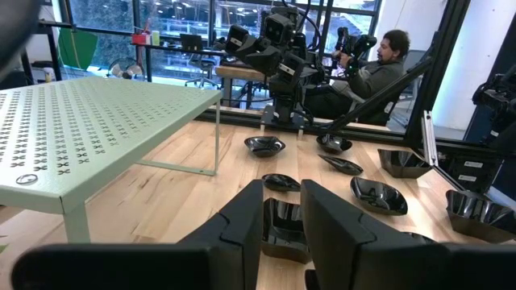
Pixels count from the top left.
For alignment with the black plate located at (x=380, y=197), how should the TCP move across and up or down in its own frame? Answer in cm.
Right: 18.2cm; down: 16.1cm

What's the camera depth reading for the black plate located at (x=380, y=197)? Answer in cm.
41.4cm

